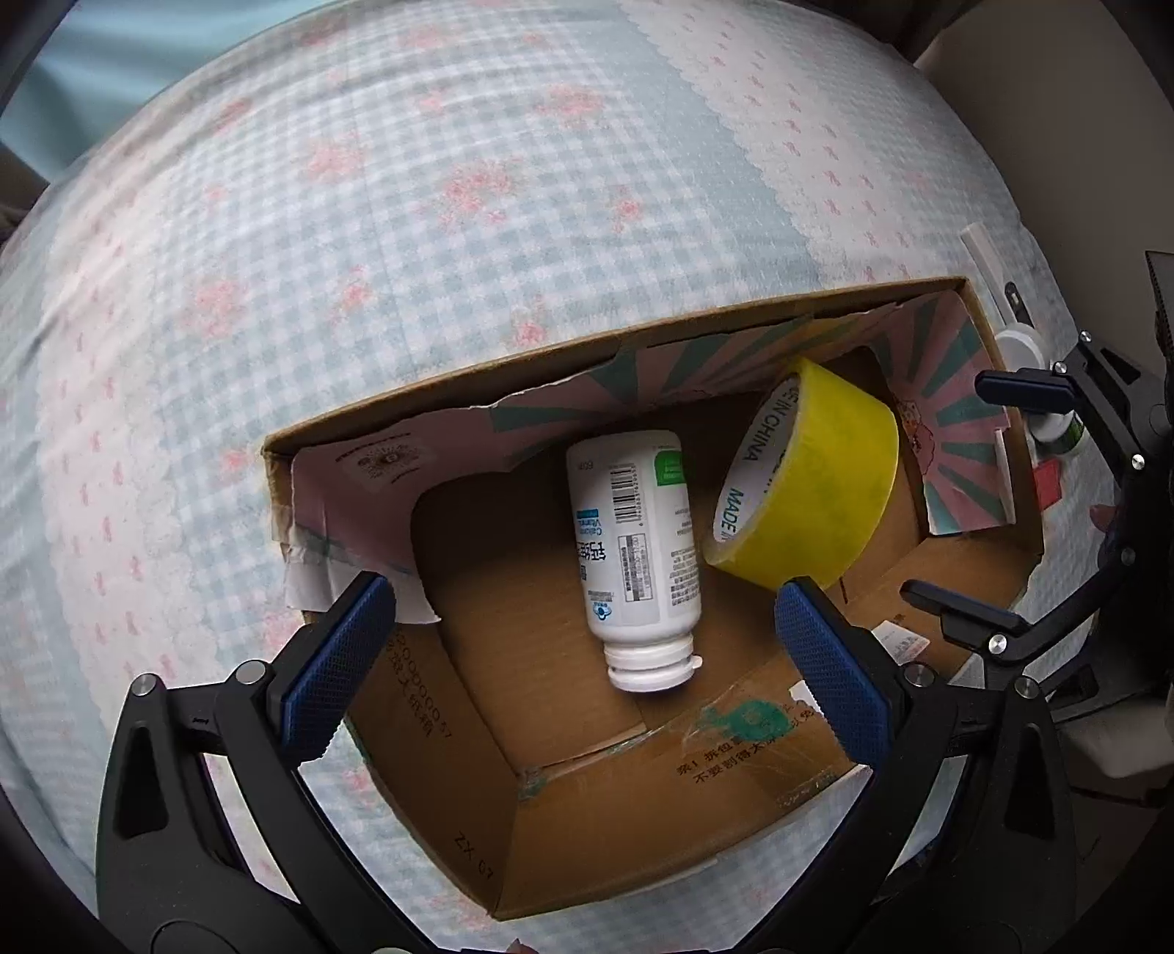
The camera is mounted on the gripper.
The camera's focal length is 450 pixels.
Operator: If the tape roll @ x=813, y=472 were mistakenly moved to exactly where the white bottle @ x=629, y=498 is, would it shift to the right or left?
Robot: left
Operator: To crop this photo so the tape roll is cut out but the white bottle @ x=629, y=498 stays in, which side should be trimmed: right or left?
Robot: right
